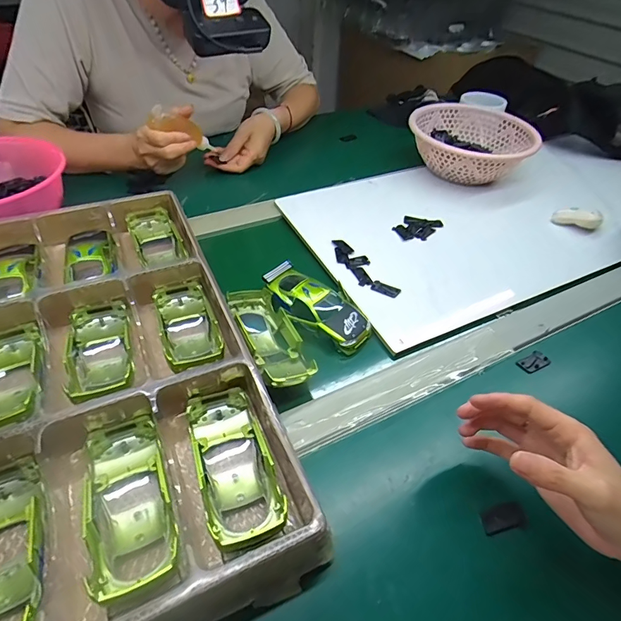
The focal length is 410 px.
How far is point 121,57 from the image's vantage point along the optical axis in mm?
631

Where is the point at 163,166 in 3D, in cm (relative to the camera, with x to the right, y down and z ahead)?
(-21.7, -21.3, 59.8)

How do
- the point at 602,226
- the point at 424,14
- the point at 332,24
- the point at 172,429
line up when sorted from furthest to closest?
the point at 332,24, the point at 424,14, the point at 602,226, the point at 172,429

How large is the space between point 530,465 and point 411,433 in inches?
4.87

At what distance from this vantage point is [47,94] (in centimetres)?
60.9

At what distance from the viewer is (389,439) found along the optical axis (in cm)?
35.9

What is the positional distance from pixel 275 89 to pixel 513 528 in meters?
0.829

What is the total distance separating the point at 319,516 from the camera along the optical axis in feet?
0.855

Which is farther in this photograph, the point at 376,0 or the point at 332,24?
the point at 332,24

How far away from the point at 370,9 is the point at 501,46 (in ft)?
1.394

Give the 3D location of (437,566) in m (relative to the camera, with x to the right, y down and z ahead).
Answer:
(0.092, 0.185, 0.293)

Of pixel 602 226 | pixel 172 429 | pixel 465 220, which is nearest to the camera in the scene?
pixel 172 429

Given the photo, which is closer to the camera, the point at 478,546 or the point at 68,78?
the point at 478,546

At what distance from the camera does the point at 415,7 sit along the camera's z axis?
1.088m

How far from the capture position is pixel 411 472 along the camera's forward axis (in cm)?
34.1

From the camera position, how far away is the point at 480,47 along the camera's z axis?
1.316 metres

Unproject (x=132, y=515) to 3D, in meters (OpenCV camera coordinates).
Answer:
(-0.128, 0.147, 0.292)

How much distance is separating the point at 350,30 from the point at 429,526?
154.8cm

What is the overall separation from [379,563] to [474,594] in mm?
71

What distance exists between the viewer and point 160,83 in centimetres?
68.1

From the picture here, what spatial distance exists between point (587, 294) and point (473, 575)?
1.248ft

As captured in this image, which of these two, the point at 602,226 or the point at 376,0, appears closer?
the point at 602,226

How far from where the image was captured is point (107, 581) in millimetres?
247
